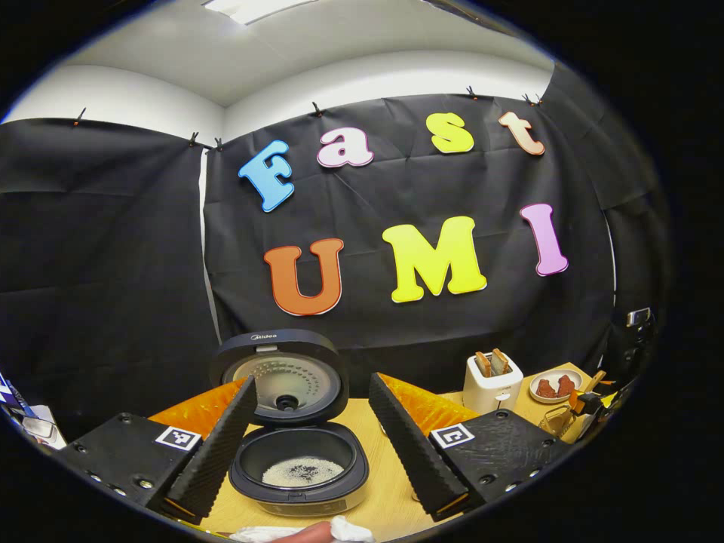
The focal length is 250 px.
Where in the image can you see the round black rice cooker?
(298, 460)

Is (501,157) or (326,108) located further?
(326,108)

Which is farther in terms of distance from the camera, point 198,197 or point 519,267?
point 198,197

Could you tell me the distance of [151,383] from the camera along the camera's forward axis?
52.4 centimetres

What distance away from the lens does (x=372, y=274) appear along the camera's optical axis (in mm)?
822

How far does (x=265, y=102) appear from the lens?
1271mm

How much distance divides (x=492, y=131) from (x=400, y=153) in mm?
450

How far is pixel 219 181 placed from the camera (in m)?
0.931

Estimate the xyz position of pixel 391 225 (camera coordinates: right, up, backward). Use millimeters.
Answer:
(108, 182, -826)

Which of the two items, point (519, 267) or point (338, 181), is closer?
point (519, 267)

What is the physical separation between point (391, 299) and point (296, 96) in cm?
160.2

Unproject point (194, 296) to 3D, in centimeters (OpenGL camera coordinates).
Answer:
(-67.4, -12.0, -80.6)

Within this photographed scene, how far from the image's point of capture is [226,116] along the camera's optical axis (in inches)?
53.53

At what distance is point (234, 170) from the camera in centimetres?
92.8

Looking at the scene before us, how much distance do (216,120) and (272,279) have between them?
164.5 centimetres

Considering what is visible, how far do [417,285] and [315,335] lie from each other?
20.56 inches

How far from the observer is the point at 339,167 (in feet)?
2.873

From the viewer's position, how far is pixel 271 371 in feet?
1.059
